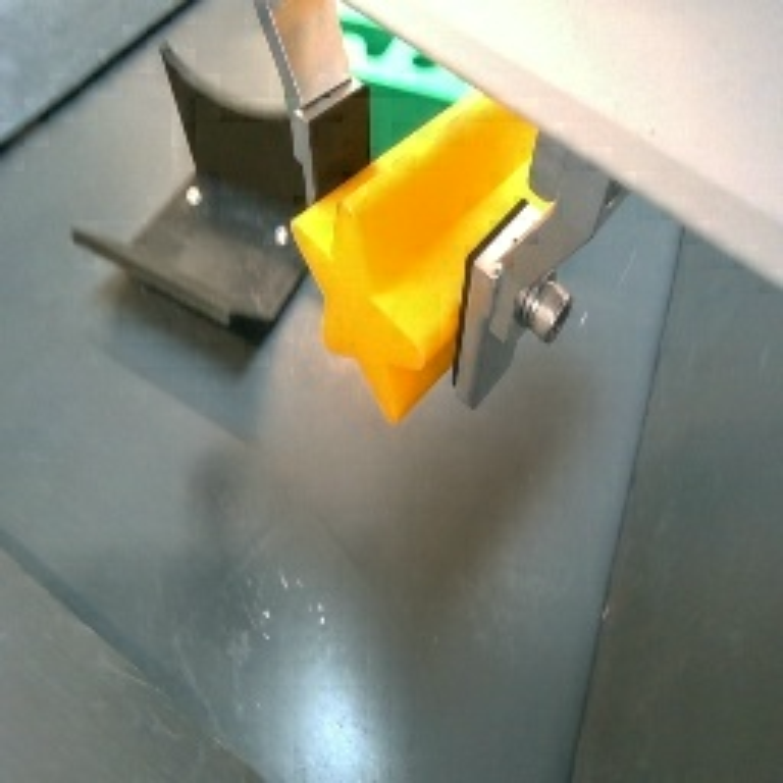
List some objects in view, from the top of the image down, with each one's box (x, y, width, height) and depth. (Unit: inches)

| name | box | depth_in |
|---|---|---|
| green plastic part | [340, 6, 128, 150] | 12.4 |
| black metal bracket | [73, 46, 233, 290] | 12.4 |

